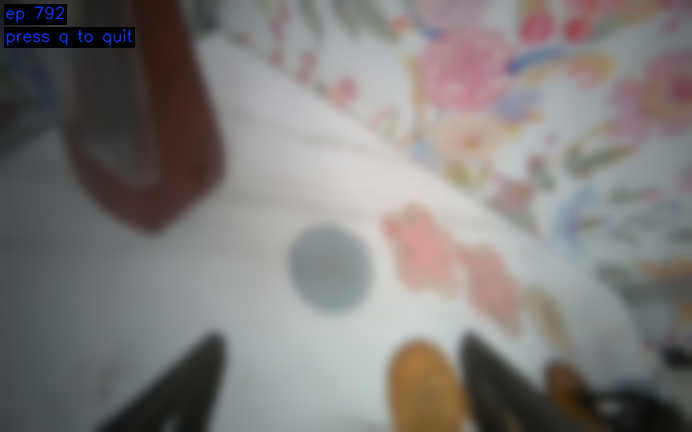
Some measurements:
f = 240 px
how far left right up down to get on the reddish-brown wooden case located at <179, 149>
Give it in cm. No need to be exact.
left: 13 / up: 4
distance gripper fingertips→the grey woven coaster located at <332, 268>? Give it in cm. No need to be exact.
21
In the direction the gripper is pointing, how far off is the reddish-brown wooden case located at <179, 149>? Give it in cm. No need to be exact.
15
